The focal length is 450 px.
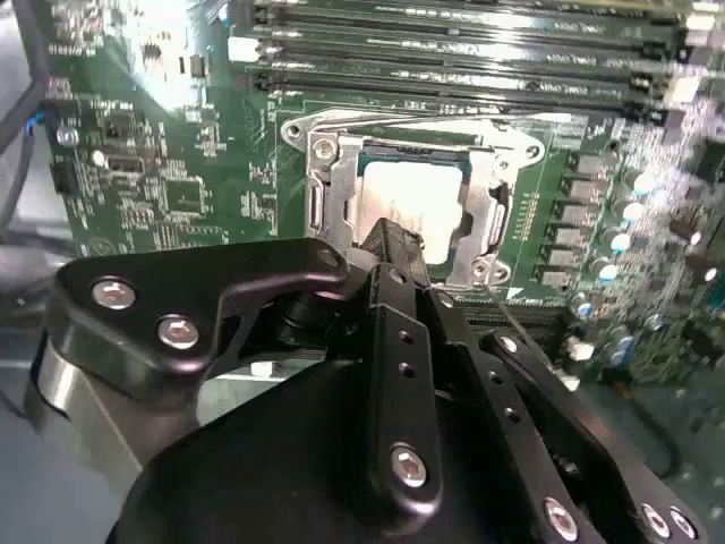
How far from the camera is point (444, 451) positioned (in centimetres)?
7.8

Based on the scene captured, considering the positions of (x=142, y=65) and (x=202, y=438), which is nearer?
(x=202, y=438)

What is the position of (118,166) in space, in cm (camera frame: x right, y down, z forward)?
(-9.2, -3.9, 16.8)

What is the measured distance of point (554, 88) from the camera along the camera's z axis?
0.167 metres

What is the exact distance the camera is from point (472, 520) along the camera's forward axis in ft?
0.220

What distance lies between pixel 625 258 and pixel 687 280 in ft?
0.116

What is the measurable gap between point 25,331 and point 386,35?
0.237 m

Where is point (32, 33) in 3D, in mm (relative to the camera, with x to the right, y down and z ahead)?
(-114, -82, 155)

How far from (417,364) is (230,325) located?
0.130 feet

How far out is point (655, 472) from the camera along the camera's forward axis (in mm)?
194

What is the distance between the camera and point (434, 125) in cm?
17.2

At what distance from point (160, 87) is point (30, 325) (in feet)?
0.523

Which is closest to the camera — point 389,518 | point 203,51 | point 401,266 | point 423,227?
point 389,518

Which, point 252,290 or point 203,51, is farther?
point 203,51

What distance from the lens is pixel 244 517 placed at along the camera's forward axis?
0.054 m

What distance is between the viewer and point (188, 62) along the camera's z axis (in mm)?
163

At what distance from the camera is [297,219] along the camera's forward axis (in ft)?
0.634

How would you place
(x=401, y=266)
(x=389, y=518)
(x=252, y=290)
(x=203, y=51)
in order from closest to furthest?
1. (x=389, y=518)
2. (x=252, y=290)
3. (x=401, y=266)
4. (x=203, y=51)

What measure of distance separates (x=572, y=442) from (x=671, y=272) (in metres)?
0.155

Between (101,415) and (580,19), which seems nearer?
(101,415)

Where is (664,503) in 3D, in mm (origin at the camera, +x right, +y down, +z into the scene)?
(56, 43, 82)

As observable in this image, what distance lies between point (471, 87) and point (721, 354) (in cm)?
16.6

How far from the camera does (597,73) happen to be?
16.3 cm
